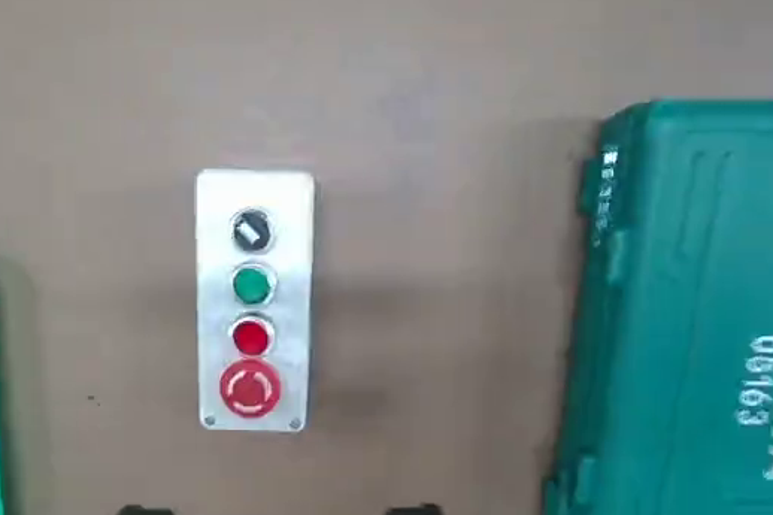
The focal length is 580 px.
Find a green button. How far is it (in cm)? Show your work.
Position in the image: (252, 285)
Opposite edges: (233, 285), (270, 285)
Size in pixels = 270 − 233 = 37 px
Real size ≈ 2.3 cm
Depth = focal length × real size / size in pixels = 580 × 2.3 / 37 = 36.1 cm
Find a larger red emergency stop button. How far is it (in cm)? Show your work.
Position in the image: (249, 387)
Opposite edges: (220, 388), (279, 388)
Size in pixels = 279 − 220 = 59 px
Real size ≈ 3.8 cm
Depth = focal length × real size / size in pixels = 580 × 3.8 / 59 = 37.4 cm
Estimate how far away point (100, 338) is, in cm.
44.6
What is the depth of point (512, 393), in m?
0.454
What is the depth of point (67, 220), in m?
0.423
